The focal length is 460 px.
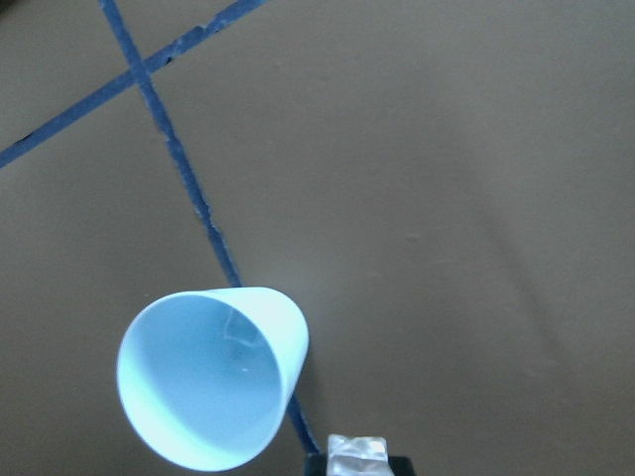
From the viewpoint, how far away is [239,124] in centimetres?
27.1

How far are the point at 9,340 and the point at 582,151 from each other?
14.75 inches

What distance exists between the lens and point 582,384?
236 mm

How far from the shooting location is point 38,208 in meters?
0.304

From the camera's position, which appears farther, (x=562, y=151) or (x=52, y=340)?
(x=52, y=340)

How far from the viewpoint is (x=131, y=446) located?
0.297 meters

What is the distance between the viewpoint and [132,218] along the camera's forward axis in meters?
0.289

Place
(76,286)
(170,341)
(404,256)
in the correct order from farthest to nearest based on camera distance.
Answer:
(76,286) > (404,256) > (170,341)

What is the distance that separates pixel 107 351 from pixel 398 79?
0.246 meters

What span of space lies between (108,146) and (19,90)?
0.078m

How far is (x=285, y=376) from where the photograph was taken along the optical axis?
0.189m

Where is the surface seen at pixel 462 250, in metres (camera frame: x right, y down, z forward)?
(0.077, 0.007, 0.246)

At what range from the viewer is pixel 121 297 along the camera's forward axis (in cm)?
29.4

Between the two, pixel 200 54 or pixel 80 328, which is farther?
pixel 80 328

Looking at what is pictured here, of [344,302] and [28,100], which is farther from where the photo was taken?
[28,100]

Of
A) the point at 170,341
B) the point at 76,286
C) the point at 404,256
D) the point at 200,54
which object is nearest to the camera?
the point at 170,341

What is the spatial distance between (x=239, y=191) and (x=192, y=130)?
4.8cm

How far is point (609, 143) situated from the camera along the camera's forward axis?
229 mm

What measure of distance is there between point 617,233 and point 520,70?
96mm

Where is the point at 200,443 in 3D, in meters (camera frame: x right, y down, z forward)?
(-0.053, 0.093, 0.205)

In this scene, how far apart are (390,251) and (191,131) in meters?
0.139

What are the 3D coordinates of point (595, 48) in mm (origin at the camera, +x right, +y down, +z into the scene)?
(138, -94, 228)

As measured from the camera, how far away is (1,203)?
31.1 cm
